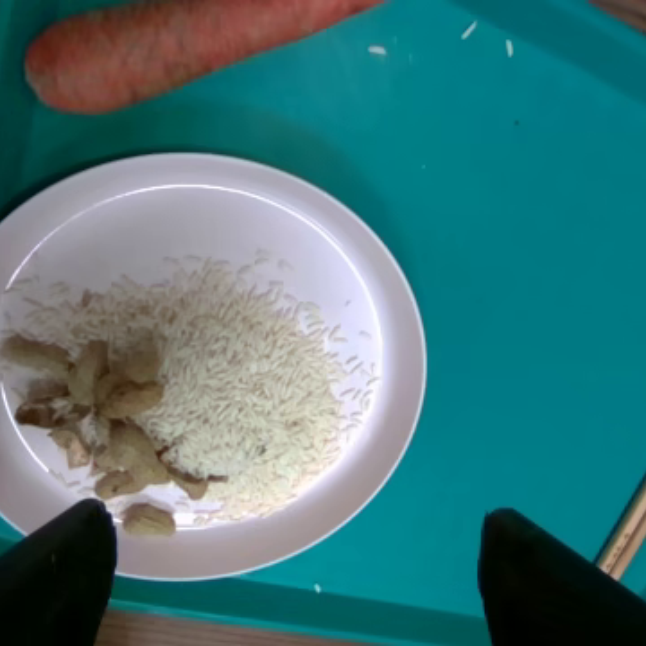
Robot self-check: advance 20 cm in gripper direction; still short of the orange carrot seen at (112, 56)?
no
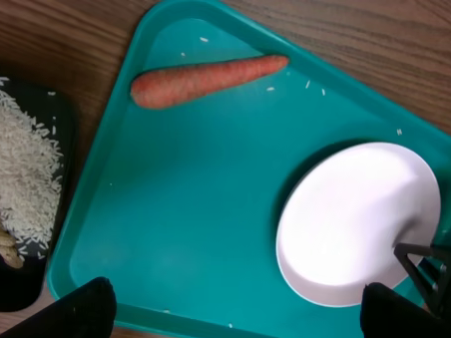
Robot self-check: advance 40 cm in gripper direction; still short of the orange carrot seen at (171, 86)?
no
